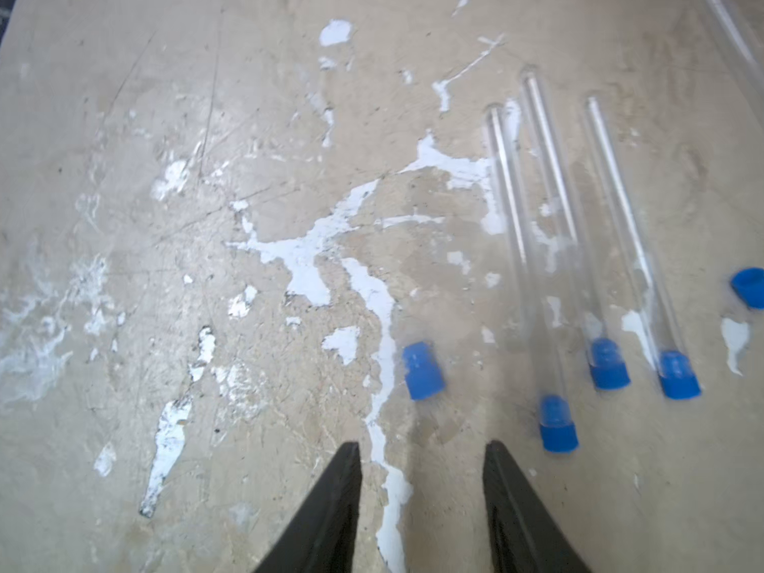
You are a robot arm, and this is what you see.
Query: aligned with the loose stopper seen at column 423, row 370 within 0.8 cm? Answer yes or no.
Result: no
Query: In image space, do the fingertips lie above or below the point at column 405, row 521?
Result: above
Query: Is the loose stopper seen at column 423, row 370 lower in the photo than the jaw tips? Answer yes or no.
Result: no
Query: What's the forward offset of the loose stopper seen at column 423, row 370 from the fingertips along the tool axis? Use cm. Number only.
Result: 5.5
